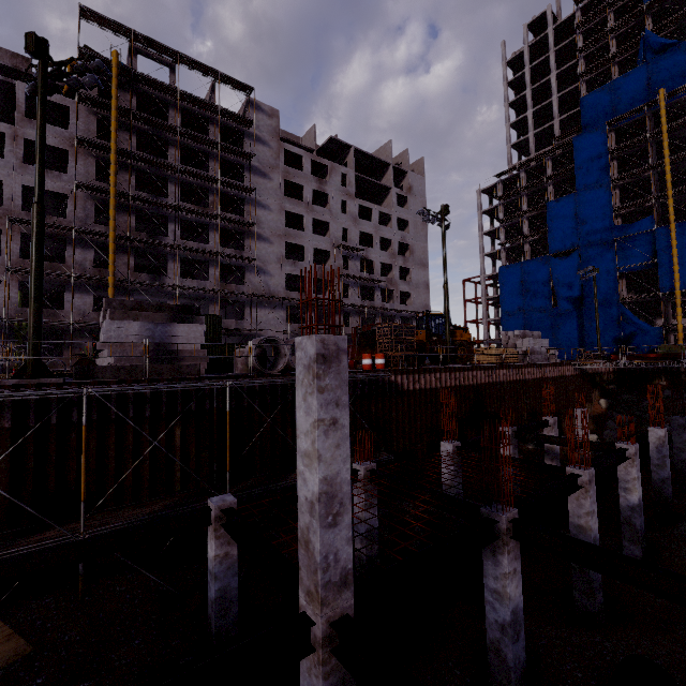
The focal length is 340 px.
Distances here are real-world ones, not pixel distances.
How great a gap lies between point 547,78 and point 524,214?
25099mm

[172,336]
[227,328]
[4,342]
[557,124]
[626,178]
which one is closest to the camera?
[172,336]

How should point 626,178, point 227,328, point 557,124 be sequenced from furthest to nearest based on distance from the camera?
point 557,124, point 626,178, point 227,328

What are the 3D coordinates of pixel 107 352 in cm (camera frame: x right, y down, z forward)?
(-967, 37, 1409)

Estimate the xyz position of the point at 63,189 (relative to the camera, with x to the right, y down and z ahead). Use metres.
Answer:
(-24.33, -13.40, 29.89)

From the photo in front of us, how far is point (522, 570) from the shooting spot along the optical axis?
523 inches

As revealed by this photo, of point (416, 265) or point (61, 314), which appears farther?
point (416, 265)

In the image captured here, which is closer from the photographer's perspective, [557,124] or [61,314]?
[61,314]

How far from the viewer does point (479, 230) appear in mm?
62750

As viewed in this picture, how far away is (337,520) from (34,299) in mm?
11967

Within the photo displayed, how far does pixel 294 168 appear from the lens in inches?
1736

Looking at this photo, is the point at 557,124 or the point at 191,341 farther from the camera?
the point at 557,124

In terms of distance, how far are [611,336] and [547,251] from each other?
18.8 meters

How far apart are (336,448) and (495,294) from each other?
6656cm

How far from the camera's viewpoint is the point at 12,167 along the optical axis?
91.8 feet

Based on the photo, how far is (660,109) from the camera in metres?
41.4

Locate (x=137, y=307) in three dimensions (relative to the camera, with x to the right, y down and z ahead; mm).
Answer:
(-9229, -1614, 15422)

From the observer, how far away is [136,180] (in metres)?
36.3

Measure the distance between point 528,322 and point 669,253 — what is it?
1776cm

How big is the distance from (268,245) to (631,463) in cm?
3807

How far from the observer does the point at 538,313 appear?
52625 mm

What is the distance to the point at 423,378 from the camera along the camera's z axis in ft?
67.8

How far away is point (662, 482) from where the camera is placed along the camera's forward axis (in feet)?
55.1
